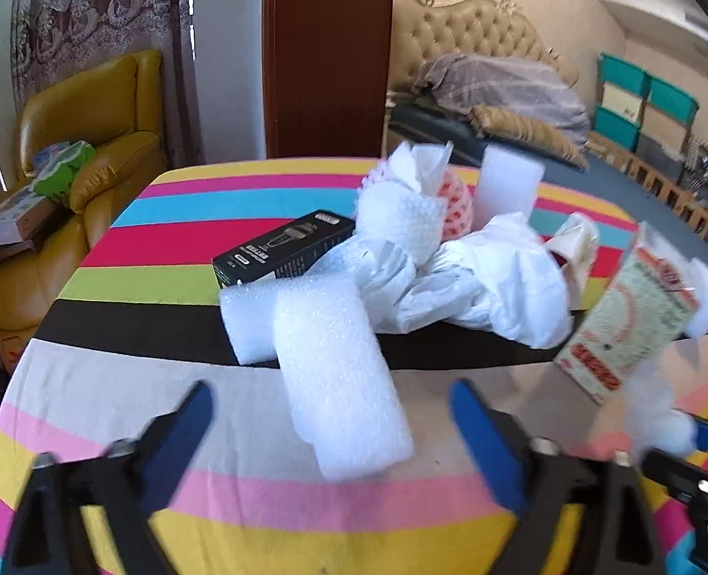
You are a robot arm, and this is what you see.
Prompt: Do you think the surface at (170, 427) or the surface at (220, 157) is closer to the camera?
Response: The surface at (170, 427)

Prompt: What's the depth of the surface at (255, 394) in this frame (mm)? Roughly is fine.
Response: 156 millimeters

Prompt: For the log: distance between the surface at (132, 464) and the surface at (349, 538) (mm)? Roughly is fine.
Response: 98 millimeters

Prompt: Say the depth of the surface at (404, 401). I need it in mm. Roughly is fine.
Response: 159 millimeters

